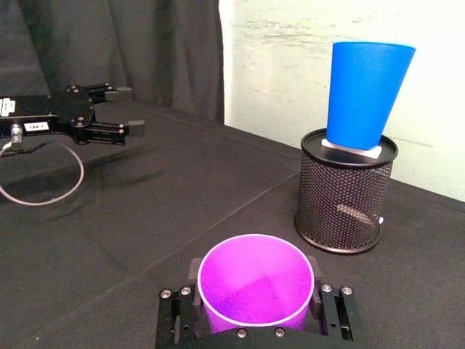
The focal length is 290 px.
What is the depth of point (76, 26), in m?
0.673
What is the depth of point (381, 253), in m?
0.277
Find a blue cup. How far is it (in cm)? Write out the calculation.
Position in the image: (368, 70)
Edge pixels: (366, 149), (374, 42)
Size in the image = √((374 − 366)² + (149 − 42)²) = 107 px
True size ≈ 8.2 cm
Distance = focal length × true size ÷ size in the image = 290 × 8.2 ÷ 107 = 22.2 cm
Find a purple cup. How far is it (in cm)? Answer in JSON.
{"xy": [256, 283], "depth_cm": 16.7}
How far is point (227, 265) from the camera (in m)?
0.162
